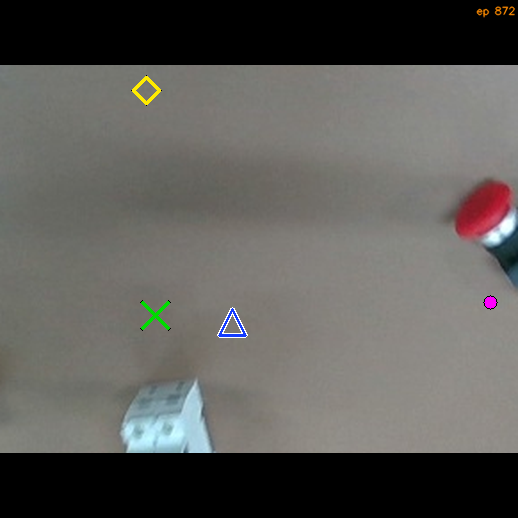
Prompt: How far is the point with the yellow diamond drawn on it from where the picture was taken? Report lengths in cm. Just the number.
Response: 38.1

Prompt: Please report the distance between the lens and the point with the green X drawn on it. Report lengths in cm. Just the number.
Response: 43.4

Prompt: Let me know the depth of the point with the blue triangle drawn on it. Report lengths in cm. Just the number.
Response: 42.9

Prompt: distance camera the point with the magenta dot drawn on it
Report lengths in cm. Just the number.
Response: 40.2

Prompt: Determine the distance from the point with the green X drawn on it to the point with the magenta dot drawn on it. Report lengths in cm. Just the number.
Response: 20.3

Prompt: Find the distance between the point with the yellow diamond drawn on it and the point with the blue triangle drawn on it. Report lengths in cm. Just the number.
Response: 14.5

